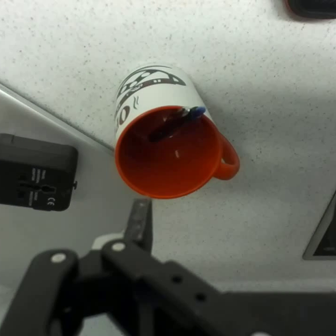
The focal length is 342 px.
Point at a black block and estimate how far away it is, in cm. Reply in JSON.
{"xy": [28, 173], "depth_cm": 28.8}
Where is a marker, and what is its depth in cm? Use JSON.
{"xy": [171, 128], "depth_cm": 26.5}
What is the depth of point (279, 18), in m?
0.308
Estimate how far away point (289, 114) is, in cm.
36.6
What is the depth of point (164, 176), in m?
0.286
